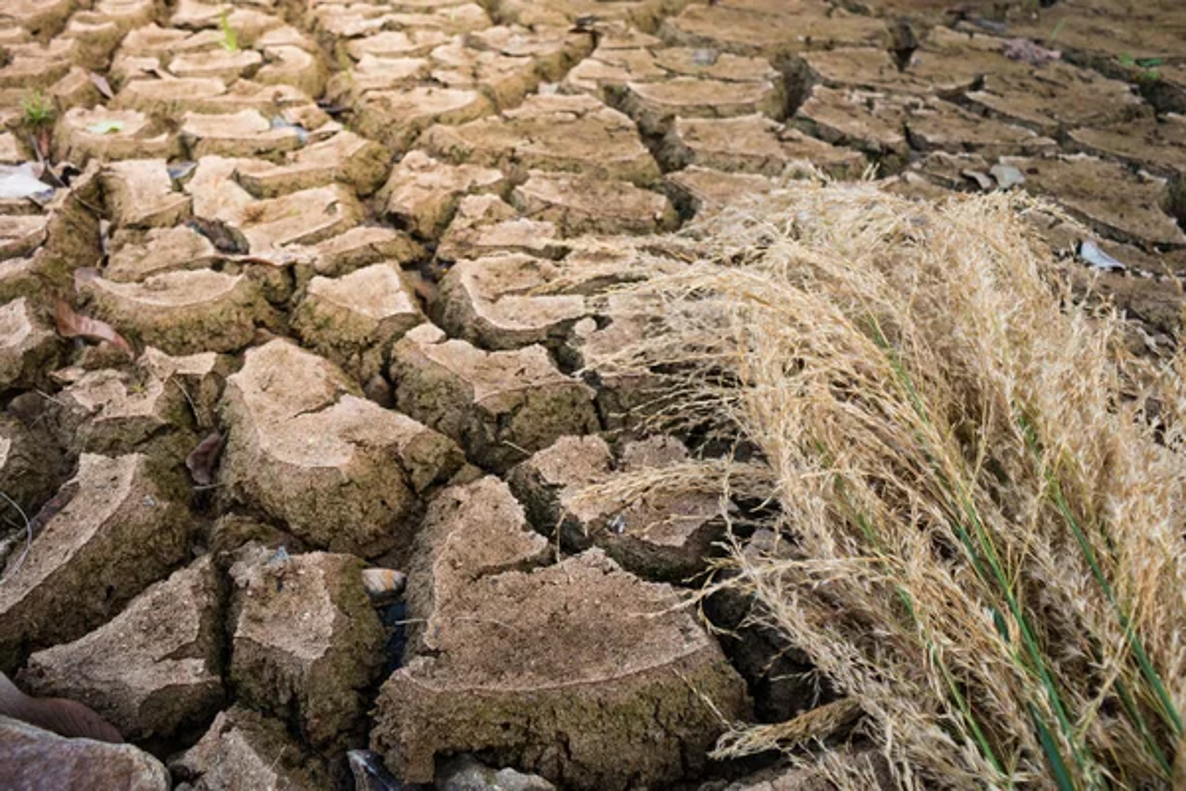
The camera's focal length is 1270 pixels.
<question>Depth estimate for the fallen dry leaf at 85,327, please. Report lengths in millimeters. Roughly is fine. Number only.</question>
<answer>938</answer>
